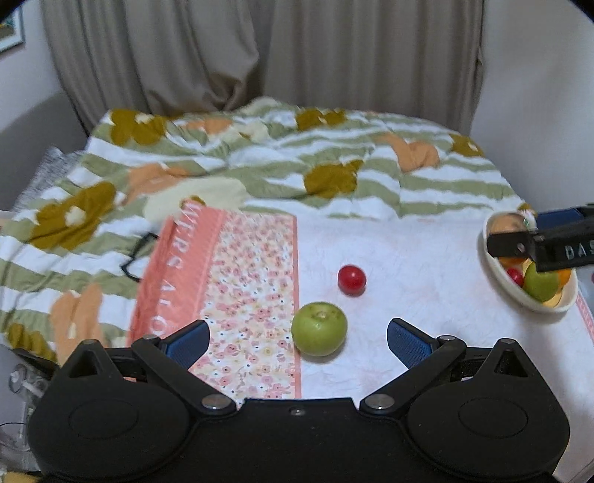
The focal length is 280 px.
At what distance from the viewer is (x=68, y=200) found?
650mm

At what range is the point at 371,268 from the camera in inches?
13.03

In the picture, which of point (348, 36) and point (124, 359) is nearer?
point (124, 359)

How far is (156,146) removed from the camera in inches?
31.61

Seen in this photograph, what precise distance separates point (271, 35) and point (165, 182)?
0.836 metres

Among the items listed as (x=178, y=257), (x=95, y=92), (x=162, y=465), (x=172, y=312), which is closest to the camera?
(x=162, y=465)

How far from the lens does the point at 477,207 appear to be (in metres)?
0.645

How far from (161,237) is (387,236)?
304mm

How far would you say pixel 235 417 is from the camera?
0.057m

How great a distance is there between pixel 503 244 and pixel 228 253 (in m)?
0.306

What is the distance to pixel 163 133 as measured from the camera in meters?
0.815

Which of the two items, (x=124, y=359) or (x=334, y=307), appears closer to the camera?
(x=124, y=359)

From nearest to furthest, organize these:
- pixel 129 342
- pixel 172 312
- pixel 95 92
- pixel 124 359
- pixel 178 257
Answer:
pixel 124 359
pixel 129 342
pixel 172 312
pixel 178 257
pixel 95 92

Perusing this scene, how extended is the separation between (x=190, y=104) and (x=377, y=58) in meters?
0.920

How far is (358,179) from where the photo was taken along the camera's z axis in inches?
27.35

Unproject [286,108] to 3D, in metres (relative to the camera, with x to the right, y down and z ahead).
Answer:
(-0.053, -0.661, 1.089)

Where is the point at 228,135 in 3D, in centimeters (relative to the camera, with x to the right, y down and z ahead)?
(-24.5, -43.6, 88.5)

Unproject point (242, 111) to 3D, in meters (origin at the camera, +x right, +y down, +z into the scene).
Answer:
(-0.250, -0.660, 1.096)

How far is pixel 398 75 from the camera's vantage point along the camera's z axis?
3.598 feet

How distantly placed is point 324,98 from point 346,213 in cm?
92.8

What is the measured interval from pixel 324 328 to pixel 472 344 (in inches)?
7.02

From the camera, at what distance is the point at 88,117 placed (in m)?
1.021
